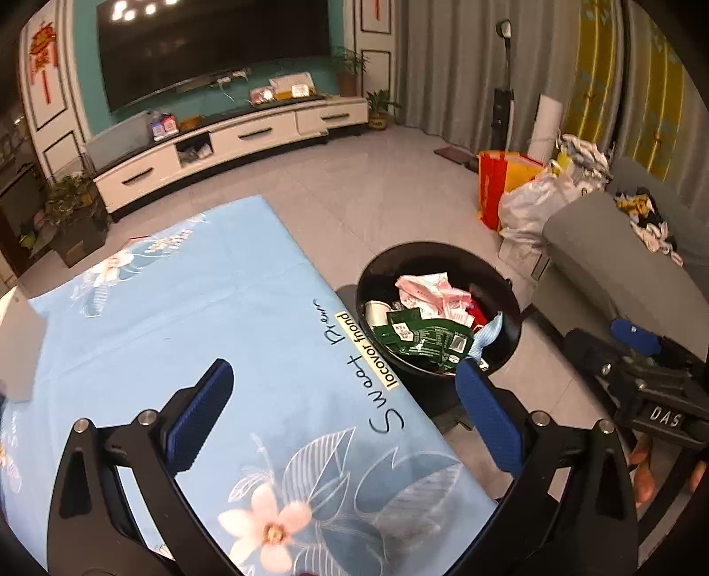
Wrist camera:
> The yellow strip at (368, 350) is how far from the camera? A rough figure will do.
0.29 m
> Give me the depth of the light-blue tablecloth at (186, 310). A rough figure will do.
0.32 m
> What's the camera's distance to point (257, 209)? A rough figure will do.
0.48 m
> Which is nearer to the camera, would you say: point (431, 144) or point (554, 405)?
point (554, 405)
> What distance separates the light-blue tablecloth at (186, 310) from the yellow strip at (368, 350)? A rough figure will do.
0.24 m
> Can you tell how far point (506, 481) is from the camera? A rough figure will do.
0.46 m
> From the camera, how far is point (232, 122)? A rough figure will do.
1.41 m
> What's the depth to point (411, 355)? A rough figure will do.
0.27 m
